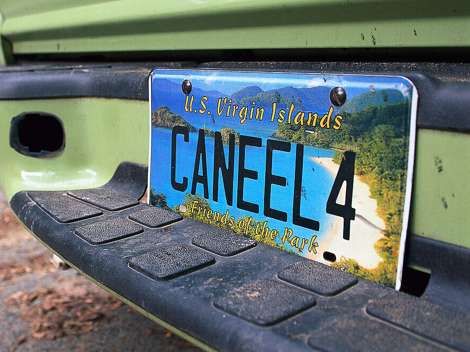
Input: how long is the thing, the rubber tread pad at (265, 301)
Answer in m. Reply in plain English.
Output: In the real world, the longest dimension of the rubber tread pad at (265, 301) is about 0.080 m.
